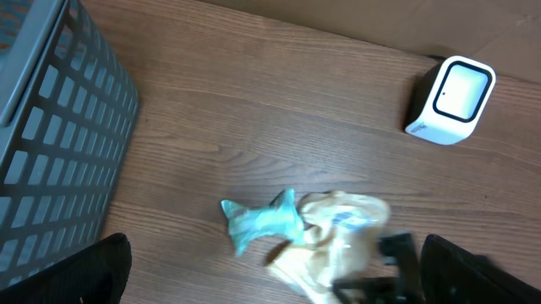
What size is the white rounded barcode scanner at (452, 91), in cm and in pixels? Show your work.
Actual size ≈ 13.9 cm
Edges: (434, 142), (465, 58)
Apparent size = √((465 − 434)² + (142 − 58)²) = 90 px
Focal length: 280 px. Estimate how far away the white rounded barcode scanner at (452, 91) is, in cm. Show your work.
Distance from the camera = focal length × actual size ÷ apparent size = 280 × 13.9 ÷ 90 = 43.2 cm
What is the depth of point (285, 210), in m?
0.43
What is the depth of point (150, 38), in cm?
48.1
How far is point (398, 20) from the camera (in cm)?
44.6
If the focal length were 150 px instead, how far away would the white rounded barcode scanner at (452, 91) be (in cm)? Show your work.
Distance from the camera = focal length × actual size ÷ apparent size = 150 × 13.9 ÷ 90 = 23.2 cm
